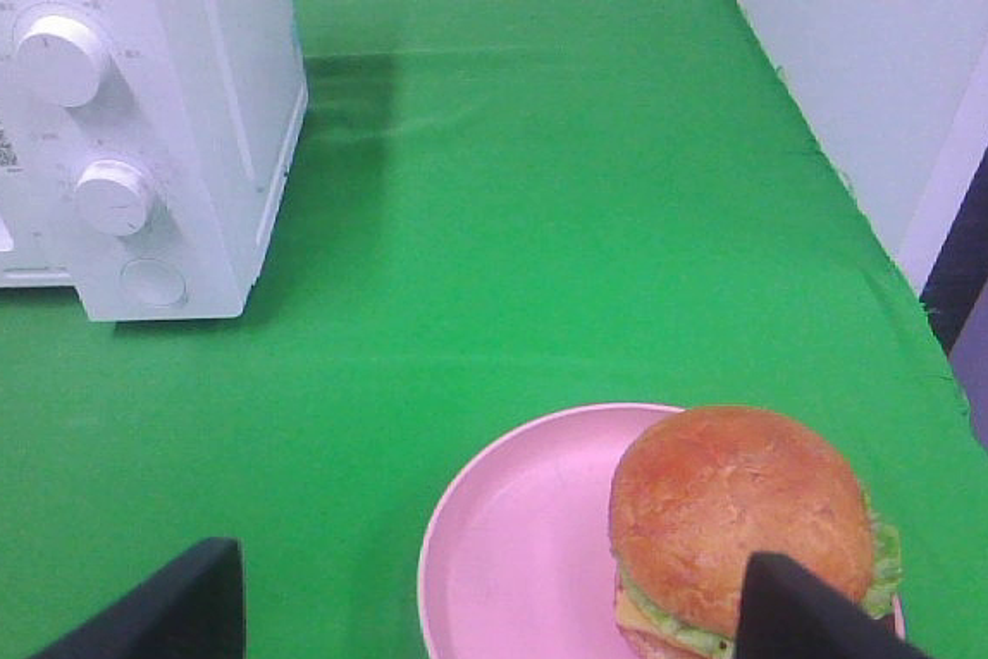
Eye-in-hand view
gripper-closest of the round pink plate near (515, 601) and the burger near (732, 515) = burger
